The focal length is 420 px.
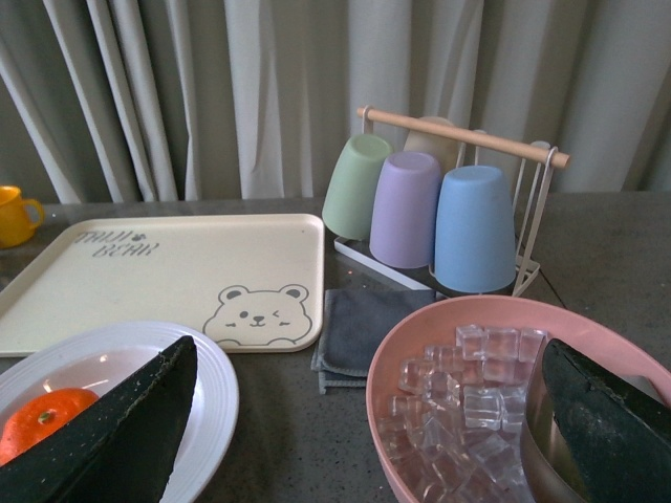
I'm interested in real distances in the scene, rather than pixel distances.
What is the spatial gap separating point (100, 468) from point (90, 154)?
2.369 feet

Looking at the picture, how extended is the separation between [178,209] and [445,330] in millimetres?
499

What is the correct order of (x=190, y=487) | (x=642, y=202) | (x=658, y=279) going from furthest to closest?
(x=642, y=202) > (x=658, y=279) > (x=190, y=487)

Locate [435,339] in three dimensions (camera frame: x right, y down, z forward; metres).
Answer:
(0.078, 0.065, 0.327)

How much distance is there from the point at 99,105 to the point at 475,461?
0.649 metres

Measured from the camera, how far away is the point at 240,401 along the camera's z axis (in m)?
0.364

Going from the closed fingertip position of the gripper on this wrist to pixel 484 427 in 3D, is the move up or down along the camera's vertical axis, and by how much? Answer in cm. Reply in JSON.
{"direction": "down", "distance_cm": 9.2}

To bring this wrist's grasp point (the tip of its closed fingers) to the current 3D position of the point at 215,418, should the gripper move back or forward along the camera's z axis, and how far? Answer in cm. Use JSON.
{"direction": "forward", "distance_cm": 21.5}

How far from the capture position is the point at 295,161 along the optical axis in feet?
2.165

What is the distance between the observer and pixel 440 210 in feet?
1.279

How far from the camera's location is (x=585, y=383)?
85mm

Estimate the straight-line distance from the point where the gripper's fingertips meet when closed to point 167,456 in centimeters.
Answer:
4.9

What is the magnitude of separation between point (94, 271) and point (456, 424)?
472 mm

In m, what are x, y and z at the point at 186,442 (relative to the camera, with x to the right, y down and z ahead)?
(-0.112, 0.140, 0.310)

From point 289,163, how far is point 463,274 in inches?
14.54

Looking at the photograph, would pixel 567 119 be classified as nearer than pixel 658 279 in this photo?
No

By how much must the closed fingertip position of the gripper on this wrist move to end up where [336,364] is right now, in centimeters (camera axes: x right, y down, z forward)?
(-0.7, 7.7, 28.4)

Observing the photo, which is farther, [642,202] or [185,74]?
[642,202]

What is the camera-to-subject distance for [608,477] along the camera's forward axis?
80mm

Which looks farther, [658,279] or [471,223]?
[658,279]

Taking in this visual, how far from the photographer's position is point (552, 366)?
0.319 feet

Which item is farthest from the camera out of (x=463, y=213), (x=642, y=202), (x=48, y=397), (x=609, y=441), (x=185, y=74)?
(x=642, y=202)

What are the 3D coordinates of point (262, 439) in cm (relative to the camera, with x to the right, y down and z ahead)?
(-5.8, 14.7, 33.3)

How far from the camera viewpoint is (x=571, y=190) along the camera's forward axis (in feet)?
2.322

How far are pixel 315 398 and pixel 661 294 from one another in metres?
0.413

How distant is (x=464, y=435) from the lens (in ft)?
0.899

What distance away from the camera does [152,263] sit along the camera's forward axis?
0.542m
